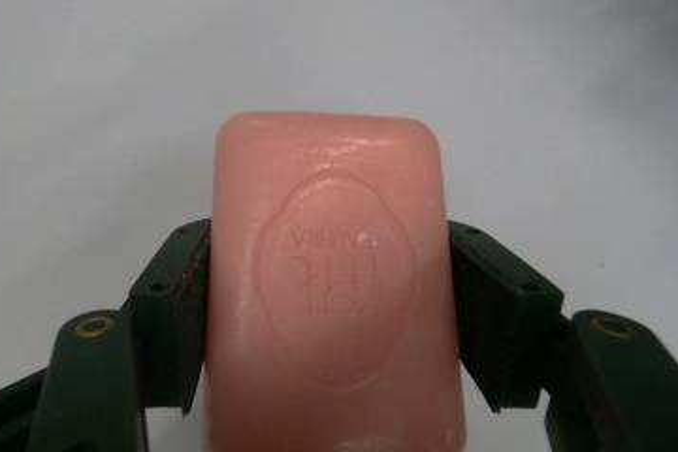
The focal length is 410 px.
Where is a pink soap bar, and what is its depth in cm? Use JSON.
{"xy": [334, 375], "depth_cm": 7.6}
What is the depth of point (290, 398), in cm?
7.5
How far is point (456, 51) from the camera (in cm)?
17.8
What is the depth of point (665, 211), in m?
0.16
